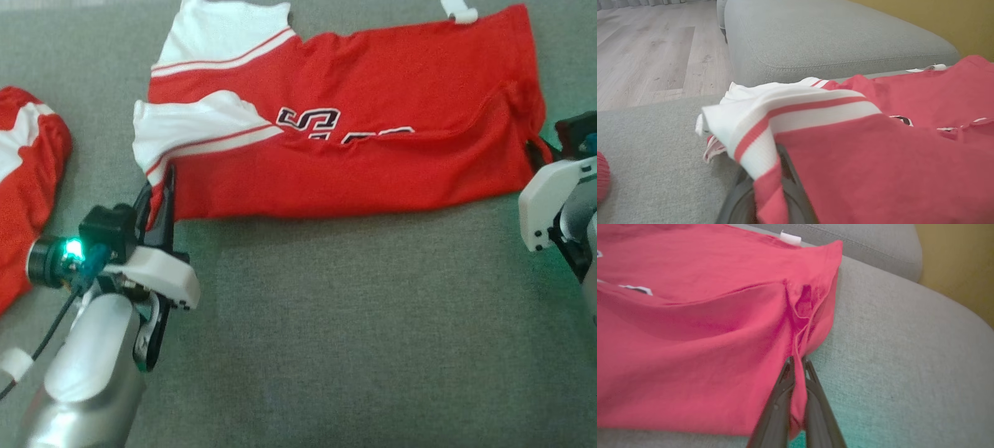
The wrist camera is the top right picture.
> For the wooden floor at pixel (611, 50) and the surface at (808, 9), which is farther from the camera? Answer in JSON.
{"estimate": "wooden floor at pixel (611, 50)"}
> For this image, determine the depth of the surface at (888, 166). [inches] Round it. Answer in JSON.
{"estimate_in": 5}
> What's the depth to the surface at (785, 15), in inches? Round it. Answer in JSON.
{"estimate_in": 28}
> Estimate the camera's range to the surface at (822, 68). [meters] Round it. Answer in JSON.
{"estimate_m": 0.50}
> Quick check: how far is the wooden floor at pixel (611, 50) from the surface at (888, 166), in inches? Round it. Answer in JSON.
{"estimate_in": 76}
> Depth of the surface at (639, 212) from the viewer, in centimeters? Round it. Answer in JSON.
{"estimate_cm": 14}
